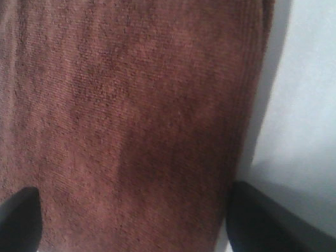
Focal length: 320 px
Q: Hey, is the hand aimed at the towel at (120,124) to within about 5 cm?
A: Yes.
